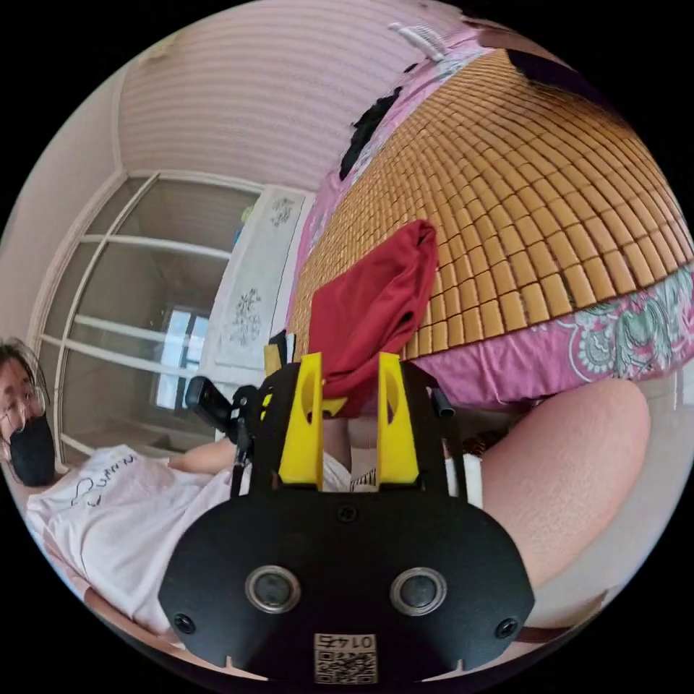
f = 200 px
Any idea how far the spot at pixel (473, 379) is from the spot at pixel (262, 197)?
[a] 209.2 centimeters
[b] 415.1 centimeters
[a]

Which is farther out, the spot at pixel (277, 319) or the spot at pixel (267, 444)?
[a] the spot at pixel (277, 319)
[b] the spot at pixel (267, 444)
[a]

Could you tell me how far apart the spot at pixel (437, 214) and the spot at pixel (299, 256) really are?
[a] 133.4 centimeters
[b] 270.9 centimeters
[a]

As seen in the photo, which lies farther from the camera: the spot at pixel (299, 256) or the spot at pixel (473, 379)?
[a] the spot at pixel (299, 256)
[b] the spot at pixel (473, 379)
[a]

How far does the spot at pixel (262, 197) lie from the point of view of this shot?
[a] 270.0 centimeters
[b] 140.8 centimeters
[b]

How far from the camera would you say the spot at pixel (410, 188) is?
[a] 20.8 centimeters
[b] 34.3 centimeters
[b]

